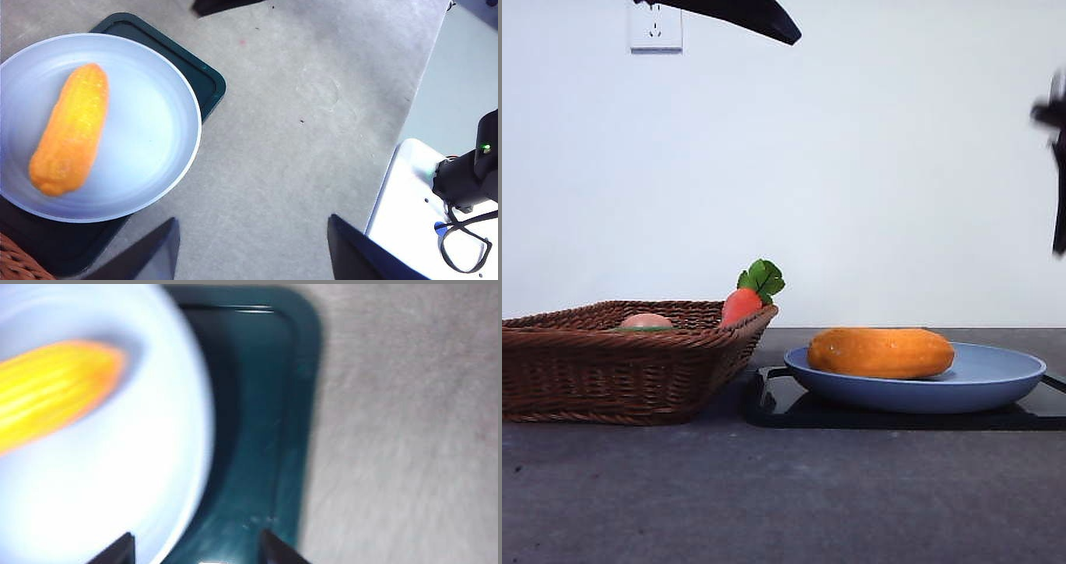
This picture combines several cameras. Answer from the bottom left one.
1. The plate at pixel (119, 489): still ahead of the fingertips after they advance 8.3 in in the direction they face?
no
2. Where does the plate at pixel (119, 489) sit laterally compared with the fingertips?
4.3 cm to the left
